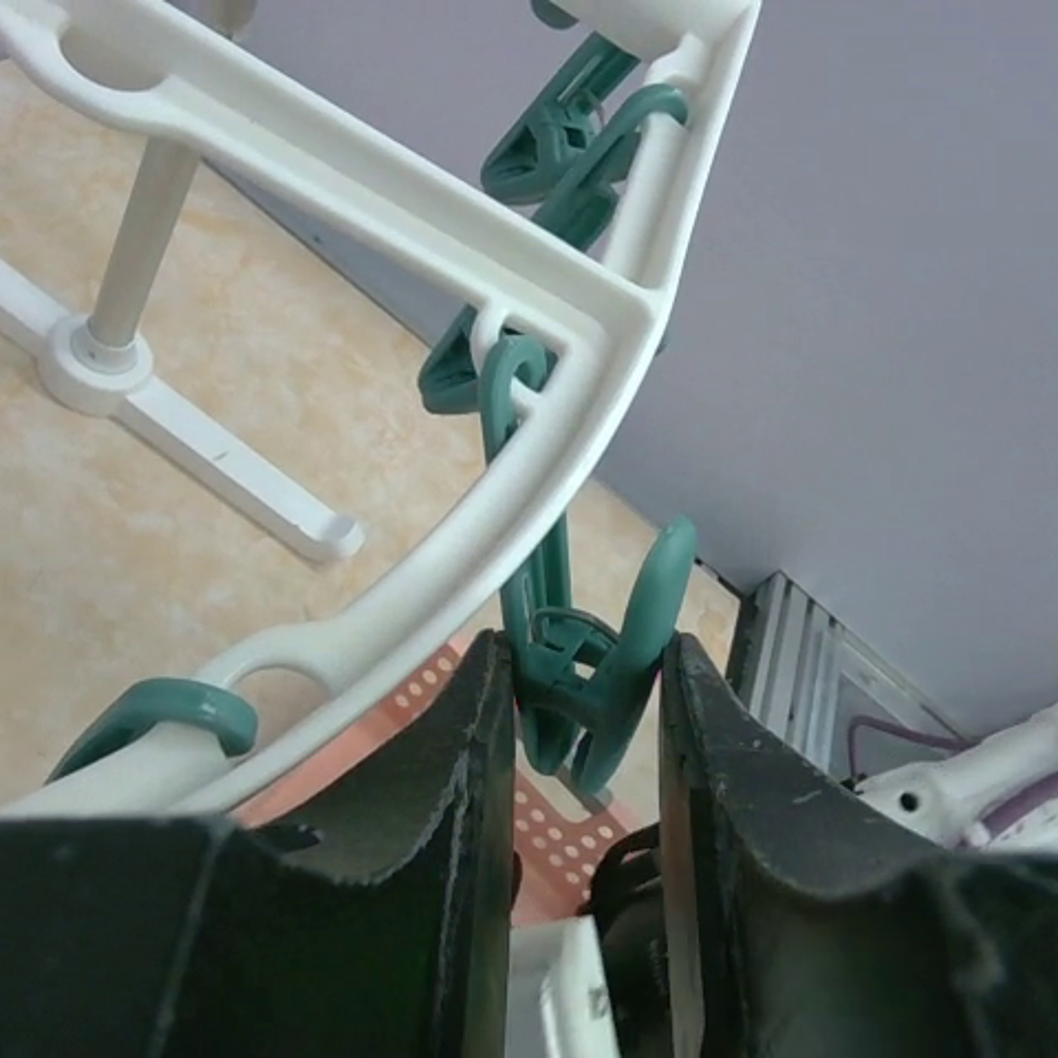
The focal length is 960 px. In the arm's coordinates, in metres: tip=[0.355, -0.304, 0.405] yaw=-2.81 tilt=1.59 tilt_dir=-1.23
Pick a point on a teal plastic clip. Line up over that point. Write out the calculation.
Teal plastic clip: pixel (618, 655)
Going straight down, the gripper lands at: (588, 652)
Gap right in the picture ≈ -0.004 m
Gap up in the picture ≈ -0.010 m
Picture right, in the arm's axes = (cos(yaw), sin(yaw)) = (cos(-2.81), sin(-2.81)) = (-0.946, -0.326)
Picture up, in the arm's axes = (-sin(yaw), cos(yaw)) = (0.326, -0.946)
Move = gap right · picture right + gap up · picture up = -0.004 · (-0.946, -0.326) + (-0.010) · (0.326, -0.946) = (0.001, 0.011) m
New position = tip + move = (0.355, -0.304) + (0.001, 0.011) = (0.356, -0.293) m
Length of the move = √(0.001² + 0.011²) = 0.011 m
Lined up before the move (within 0.02 m)? 0.011 < 0.02, so yes
